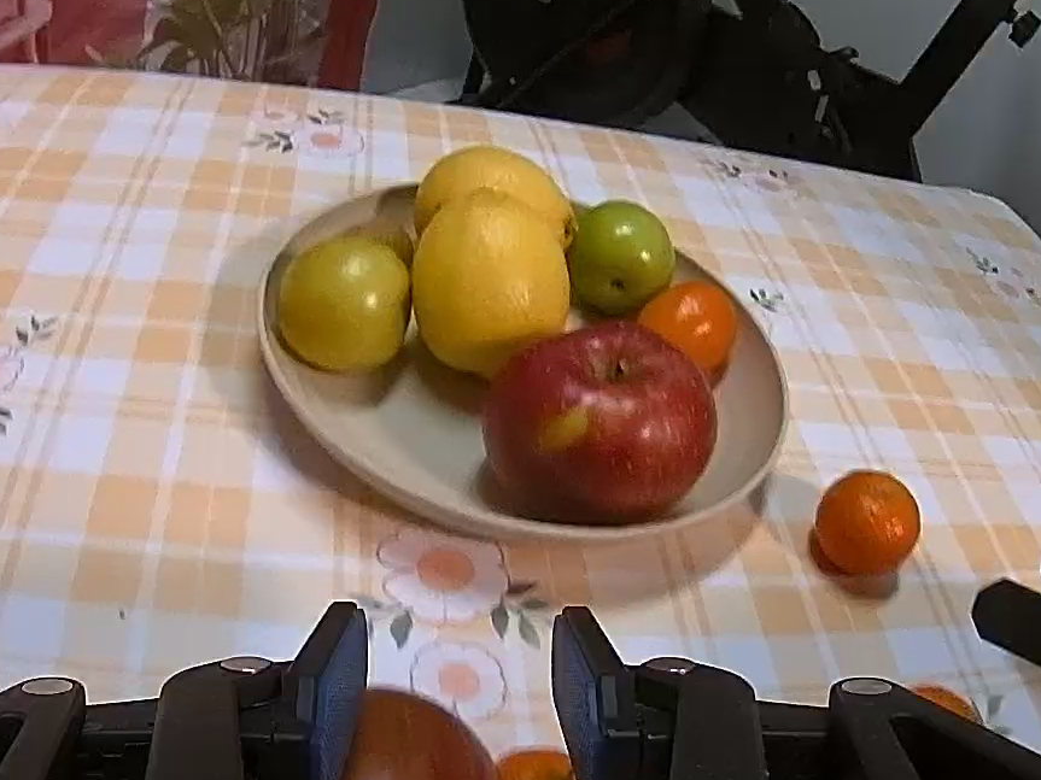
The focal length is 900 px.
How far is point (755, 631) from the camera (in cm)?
27.0
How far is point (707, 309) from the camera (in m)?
0.34
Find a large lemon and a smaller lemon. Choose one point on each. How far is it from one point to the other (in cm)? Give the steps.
Large lemon: at (489, 262), depth ≈ 29.4 cm
Smaller lemon: at (349, 289), depth ≈ 29.2 cm
Difference across the image ≈ 4.7 cm
Depth difference = 29.4 - 29.2 = 0.2 cm
Total distance = sqrt(difference across the image^2 + depth difference^2) = sqrt(4.7^2 + 0.2^2) = 4.7 cm
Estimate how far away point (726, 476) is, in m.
0.30
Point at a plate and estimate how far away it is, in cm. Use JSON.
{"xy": [402, 426], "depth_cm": 30.4}
